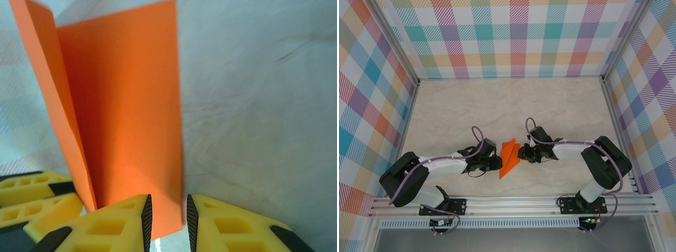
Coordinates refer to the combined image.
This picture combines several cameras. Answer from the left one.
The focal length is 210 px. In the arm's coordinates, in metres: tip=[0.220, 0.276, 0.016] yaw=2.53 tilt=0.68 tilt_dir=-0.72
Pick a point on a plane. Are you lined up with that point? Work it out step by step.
Plane: pixel (127, 116)
Spot straight below the gripper: (179, 195)
Error right in the picture ≈ -0.031 m
Error up in the picture ≈ 0.034 m
Picture right, in the arm's axes = (cos(yaw), sin(yaw)) = (cos(2.53), sin(2.53)) = (-0.819, 0.574)
Picture up, in the arm's axes = (-sin(yaw), cos(yaw)) = (-0.574, -0.819)
Move = error right × picture right + error up × picture up = -0.031 × (-0.819, 0.574) + 0.034 × (-0.574, -0.819) = (0.006, -0.046) m
Target = tip + move = (0.220, 0.276) + (0.006, -0.046) = (0.226, 0.230) m
Length of the move = √(0.006² + (-0.046)²) = 0.046 m
Lined up (within 0.02 m)? 0.046 ≥ 0.02, so no
